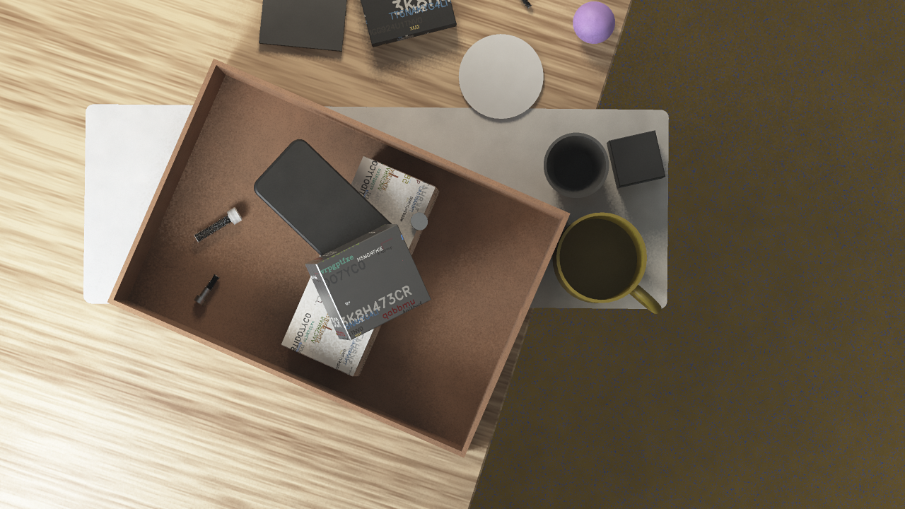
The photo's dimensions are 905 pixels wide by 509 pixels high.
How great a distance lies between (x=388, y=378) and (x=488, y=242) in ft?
0.564

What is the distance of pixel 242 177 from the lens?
2.888 m

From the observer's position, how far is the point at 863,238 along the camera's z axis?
3.575 meters

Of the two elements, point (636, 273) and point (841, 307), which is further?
point (841, 307)

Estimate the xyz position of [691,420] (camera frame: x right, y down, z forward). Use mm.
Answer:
(300, 210, 3571)

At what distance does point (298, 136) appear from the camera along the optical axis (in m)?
2.888

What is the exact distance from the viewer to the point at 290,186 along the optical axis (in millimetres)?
2784

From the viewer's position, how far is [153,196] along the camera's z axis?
277.0 cm

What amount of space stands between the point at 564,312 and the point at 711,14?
420 mm

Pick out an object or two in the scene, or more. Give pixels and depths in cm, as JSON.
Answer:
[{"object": "cube", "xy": [635, 159], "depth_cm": 284.4}, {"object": "mug", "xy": [602, 260], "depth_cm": 288.5}]

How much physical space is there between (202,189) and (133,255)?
140 millimetres

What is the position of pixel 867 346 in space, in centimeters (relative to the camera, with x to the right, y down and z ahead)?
(52.3, 11.5, 357.3)

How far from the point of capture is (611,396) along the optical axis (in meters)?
3.571

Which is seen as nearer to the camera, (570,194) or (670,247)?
(570,194)

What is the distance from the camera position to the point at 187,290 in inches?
113.60

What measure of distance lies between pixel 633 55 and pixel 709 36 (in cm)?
9.9

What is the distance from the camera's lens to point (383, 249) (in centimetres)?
276.3
